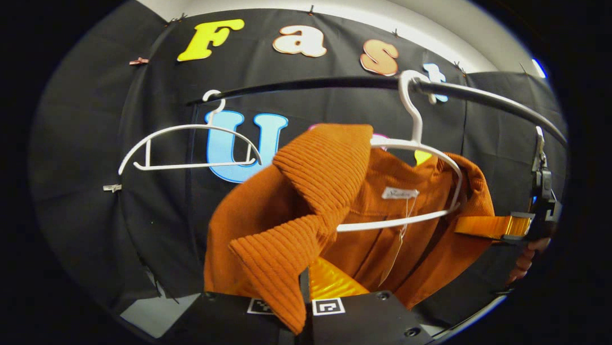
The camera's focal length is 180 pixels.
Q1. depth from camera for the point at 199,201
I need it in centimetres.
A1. 65.0cm from the camera.

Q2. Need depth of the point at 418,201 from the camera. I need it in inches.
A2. It's about 7.6in away.

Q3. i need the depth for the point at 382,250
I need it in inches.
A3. The camera is 7.9in from the point at 382,250.

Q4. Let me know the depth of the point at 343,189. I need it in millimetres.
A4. Estimated at 99mm.

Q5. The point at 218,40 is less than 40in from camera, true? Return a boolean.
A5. true

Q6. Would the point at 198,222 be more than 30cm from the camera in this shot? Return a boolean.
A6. true

